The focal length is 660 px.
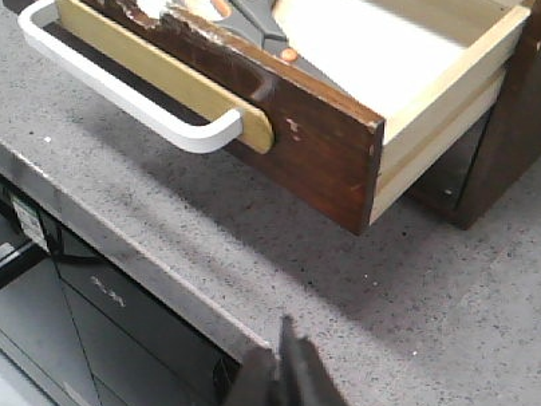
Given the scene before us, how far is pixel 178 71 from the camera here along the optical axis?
36.6cm

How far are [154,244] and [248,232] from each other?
6.8cm

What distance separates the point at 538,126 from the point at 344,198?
0.221m

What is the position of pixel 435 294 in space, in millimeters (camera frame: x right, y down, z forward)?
(113, 62, 449)

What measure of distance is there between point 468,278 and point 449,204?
0.056 metres

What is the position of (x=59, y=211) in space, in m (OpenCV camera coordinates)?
(-0.170, 0.007, 0.534)

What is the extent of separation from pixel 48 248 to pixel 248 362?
1.915 feet

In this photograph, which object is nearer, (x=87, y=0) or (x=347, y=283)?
(x=87, y=0)

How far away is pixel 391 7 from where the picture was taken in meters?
0.461

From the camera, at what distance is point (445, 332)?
0.428 m

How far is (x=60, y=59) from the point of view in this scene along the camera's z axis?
1.272 ft

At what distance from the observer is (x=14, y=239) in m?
0.706

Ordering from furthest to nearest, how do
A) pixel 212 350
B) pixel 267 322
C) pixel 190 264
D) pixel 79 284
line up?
pixel 79 284, pixel 212 350, pixel 190 264, pixel 267 322

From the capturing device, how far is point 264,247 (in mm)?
471

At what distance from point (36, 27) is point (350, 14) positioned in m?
0.204

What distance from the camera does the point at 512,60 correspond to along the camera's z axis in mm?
386

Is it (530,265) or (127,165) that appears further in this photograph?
(127,165)

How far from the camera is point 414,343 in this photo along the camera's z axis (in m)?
0.422

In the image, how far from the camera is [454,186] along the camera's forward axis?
46.7 cm

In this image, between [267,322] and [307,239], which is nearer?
[267,322]

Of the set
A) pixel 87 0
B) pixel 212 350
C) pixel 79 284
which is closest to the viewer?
pixel 87 0

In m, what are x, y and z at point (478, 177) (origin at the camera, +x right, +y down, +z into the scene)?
(0.142, -0.017, 0.449)

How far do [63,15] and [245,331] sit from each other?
23.0cm
